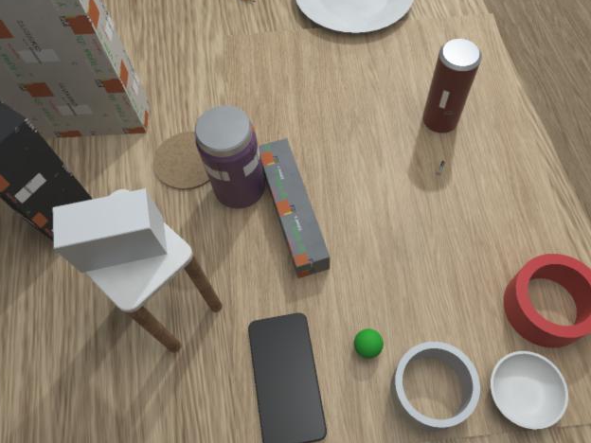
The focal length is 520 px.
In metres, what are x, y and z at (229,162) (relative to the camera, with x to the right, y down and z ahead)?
(-0.076, -0.069, 0.612)

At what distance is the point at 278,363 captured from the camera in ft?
1.993

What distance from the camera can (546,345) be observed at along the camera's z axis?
1.962ft

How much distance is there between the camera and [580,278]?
1.977 feet

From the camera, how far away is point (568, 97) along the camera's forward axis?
5.356 ft

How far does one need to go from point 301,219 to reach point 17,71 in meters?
0.398

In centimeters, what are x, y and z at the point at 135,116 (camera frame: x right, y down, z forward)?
(-22.5, -14.8, 75.3)

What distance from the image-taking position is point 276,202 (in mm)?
673

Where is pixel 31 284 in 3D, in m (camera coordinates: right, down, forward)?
(-0.340, 0.082, 0.683)

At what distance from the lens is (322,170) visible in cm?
73.8

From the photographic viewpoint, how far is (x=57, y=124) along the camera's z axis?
76.2 centimetres

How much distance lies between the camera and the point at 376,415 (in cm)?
58.2

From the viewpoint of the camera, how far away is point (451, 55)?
0.648 meters
